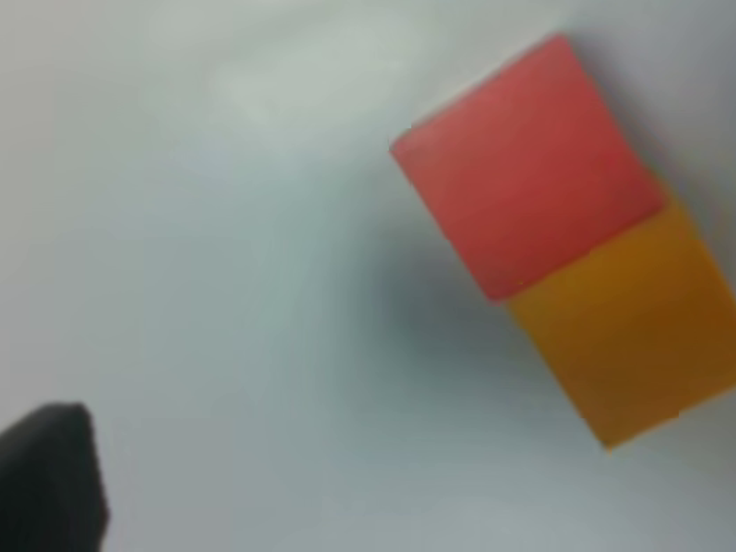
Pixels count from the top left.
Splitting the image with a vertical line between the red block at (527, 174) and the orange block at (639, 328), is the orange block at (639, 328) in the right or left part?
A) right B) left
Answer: A) right
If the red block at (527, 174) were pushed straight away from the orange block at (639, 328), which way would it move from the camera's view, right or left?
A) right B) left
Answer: B) left
